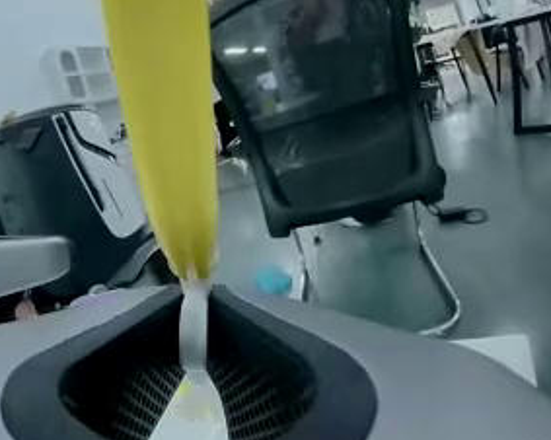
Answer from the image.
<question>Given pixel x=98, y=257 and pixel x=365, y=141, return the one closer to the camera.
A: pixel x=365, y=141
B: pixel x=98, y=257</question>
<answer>A</answer>
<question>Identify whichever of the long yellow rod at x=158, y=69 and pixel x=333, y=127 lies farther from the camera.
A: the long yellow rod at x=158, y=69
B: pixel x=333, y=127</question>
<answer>B</answer>
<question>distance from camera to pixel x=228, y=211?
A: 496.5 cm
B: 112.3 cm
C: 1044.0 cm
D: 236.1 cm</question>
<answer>D</answer>
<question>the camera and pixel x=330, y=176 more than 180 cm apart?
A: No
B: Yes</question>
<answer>A</answer>
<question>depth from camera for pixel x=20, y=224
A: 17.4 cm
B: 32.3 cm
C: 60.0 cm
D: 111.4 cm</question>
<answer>D</answer>
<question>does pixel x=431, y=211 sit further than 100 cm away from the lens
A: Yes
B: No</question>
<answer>A</answer>
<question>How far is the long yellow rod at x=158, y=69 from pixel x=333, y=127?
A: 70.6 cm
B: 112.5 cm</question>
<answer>A</answer>
